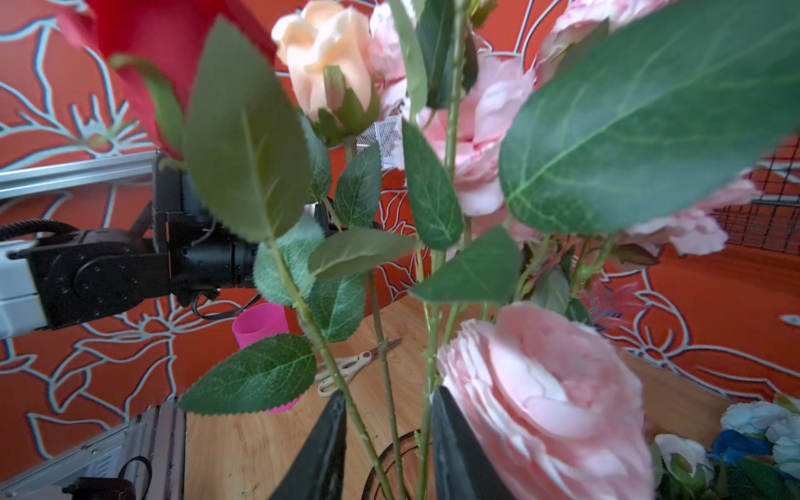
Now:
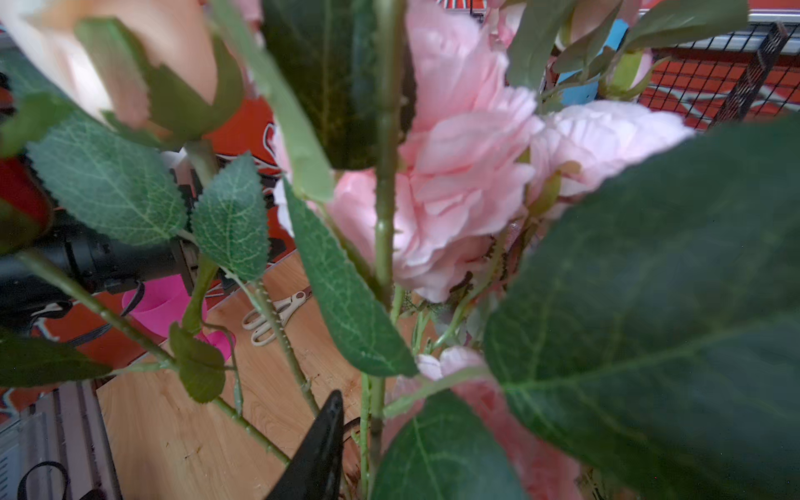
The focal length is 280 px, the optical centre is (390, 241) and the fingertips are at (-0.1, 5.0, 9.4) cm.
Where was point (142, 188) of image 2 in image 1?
[312, 167]
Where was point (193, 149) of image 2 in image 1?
[347, 141]
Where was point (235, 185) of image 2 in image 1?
[366, 160]
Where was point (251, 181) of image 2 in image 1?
[375, 158]
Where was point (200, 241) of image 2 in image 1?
[336, 201]
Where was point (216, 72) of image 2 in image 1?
[369, 98]
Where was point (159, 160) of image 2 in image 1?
[325, 150]
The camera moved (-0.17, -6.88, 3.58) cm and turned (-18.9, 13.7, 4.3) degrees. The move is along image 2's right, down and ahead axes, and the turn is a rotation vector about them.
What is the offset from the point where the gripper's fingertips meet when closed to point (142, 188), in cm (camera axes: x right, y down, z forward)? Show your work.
In image 1: (312, 167)
Lens distortion: small
With the camera's turn undone = (312, 167) rotated by (18.9, -13.7, -4.3) degrees = (200, 48)
Shift in y = 48 - 188 = -140 px
Pixels from centre = 48 - 241 = -193 px
Depth = (focal length * move down - pixels from centre * move ahead) / shift = (280 * (-6.88) - (-193) * 3.58) / (-140) = (-1926.4 - (-690.94)) / (-140) = -1235.46 / (-140) = 8.8 cm
Right of the camera = (x - centre x) * depth / focal length = (142 - 390) * 8.8 / 280 = -7.8 cm
Down from the camera = (y - centre y) * depth / focal length = (188 - 241) * 8.8 / 280 = -1.7 cm
Offset = (right, down, depth) - fingertips = (-7.8, -1.7, 8.8) - (-0.1, 5.0, 9.4) = (-7.7, -6.7, -0.6) cm
Would closing now pinch that exact spot? no
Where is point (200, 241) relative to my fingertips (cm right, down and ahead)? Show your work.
In image 1: (336, 201)
Lens distortion: small
With the camera's turn undone = (336, 201) rotated by (18.9, -13.7, -4.3) degrees = (243, 97)
Shift in y = 97 - 241 = -144 px
Pixels from centre = 97 - 241 = -144 px
Depth = (focal length * move down - pixels from centre * move ahead) / shift = (280 * (-6.88) - (-144) * 3.58) / (-144) = (-1926.4 - (-515.52)) / (-144) = -1410.88 / (-144) = 9.8 cm
Right of the camera = (x - centre x) * depth / focal length = (200 - 390) * 9.8 / 280 = -6.7 cm
Down from the camera = (y - centre y) * depth / focal length = (241 - 241) * 9.8 / 280 = 0.0 cm
Offset = (right, down, depth) - fingertips = (-6.7, 0.0, 9.8) - (-0.1, 5.0, 9.4) = (-6.6, -5.0, 0.4) cm
Would closing now pinch that exact spot? no
